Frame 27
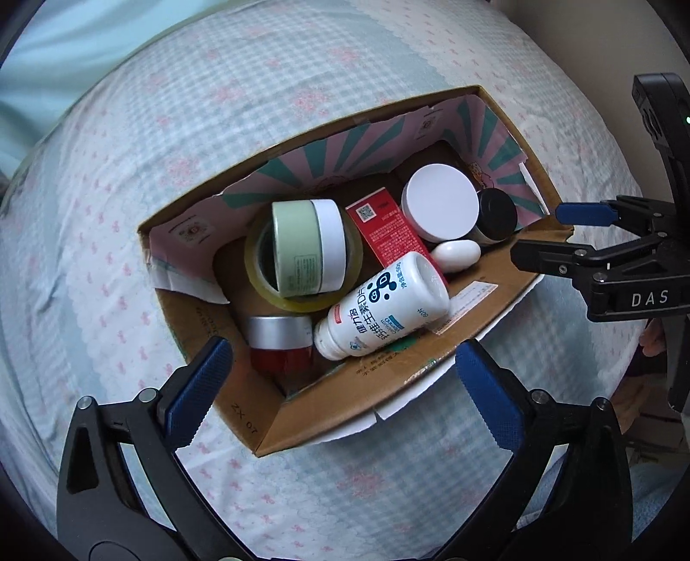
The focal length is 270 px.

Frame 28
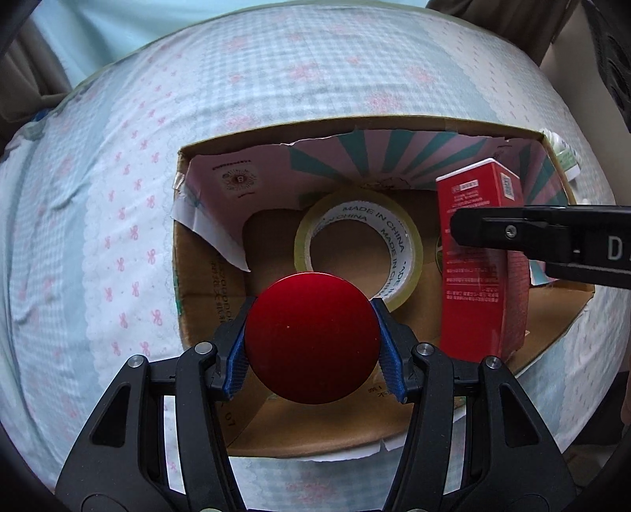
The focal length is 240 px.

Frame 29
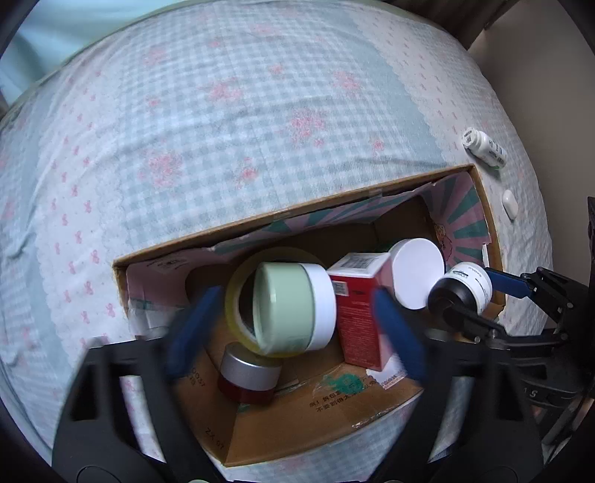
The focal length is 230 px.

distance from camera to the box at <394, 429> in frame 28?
Around 3.3 inches.
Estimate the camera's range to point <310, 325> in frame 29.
It's about 5.2 inches away.
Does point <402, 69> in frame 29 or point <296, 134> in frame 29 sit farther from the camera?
The farther one is point <402, 69> in frame 29.
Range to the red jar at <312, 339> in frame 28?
3.2 inches from the camera.
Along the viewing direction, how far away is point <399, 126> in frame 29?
Close to 10.7 inches.
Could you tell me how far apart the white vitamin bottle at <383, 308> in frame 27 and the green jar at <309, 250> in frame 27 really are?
About 2.3 inches.
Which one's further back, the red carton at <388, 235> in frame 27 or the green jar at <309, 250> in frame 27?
The red carton.
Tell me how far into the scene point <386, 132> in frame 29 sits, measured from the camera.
10.4 inches, roughly.
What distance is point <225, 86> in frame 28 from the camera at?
Somewhere near 9.9 inches.
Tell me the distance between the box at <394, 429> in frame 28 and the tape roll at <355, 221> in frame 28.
Estimated: 6.4 inches.
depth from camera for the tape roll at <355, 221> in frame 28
I'd estimate 8.1 inches.
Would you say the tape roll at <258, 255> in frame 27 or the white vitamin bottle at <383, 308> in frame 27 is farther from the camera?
the tape roll
